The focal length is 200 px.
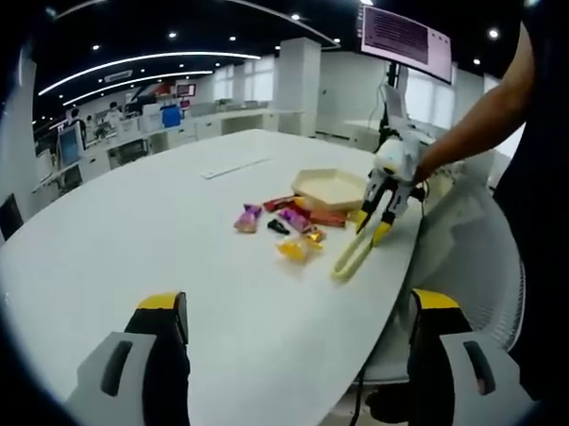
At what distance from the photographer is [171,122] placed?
6.655 ft

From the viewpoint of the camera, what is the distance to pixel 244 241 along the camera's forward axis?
0.352 m

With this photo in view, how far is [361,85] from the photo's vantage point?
3.837 metres

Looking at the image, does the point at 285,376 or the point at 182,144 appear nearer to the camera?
the point at 285,376

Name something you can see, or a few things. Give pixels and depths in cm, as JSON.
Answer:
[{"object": "tray", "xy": [329, 186], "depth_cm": 54.6}]

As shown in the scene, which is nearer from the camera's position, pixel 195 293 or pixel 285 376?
pixel 285 376

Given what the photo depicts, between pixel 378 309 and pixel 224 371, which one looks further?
pixel 378 309

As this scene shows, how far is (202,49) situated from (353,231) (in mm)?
5987

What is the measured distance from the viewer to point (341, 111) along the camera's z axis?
4.476 metres

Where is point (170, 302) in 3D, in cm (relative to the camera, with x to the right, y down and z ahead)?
(-6.0, 4.6, 8.4)

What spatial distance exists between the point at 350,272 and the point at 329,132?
5.303 metres

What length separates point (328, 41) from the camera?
134.87 inches

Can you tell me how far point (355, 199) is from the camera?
483 millimetres

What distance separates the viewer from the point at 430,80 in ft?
9.057

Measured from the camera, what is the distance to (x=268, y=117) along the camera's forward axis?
10.140 ft

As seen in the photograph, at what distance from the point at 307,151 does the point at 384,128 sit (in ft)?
1.469

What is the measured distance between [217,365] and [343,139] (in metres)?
5.322

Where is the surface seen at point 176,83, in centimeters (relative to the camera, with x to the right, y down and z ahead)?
(-397.3, -462.1, 529.7)
